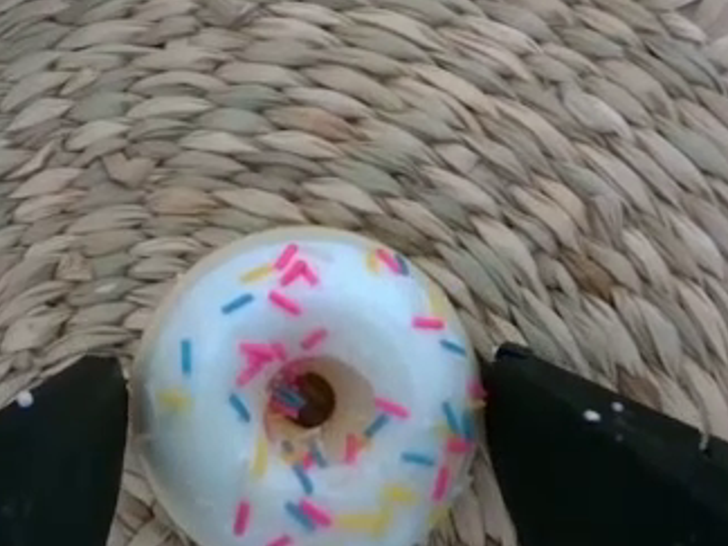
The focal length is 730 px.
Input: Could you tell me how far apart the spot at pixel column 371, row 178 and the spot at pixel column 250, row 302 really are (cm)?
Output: 3.5cm
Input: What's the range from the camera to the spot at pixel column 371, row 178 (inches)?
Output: 4.7in
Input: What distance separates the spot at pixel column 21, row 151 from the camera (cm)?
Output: 11.4cm
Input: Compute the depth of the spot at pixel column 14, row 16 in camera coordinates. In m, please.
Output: 0.117m
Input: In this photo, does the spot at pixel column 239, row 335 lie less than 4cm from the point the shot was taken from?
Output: No
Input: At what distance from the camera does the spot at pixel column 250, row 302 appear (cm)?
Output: 9.5cm
